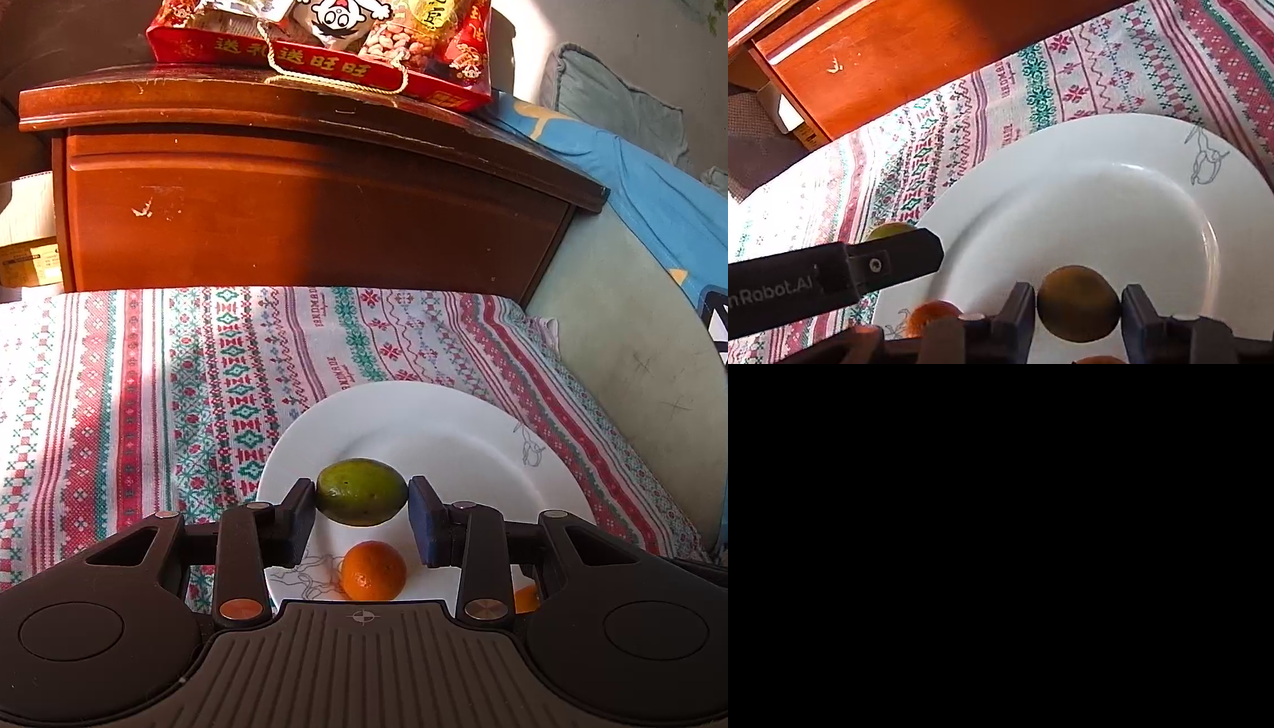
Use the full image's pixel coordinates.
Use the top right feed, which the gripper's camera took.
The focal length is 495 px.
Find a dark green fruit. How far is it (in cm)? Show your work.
Pixel: (1078, 312)
Edges: (1078, 265), (1078, 342)
Size in pixels = 342 - 265 = 77 px
Actual size ≈ 2.3 cm
Depth = focal length * actual size / size in pixels = 495 * 2.3 / 77 = 14.8 cm
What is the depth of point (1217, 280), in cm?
18.8
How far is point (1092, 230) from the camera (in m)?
0.237
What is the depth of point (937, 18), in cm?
35.5
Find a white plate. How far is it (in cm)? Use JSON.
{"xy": [1240, 237], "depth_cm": 19.2}
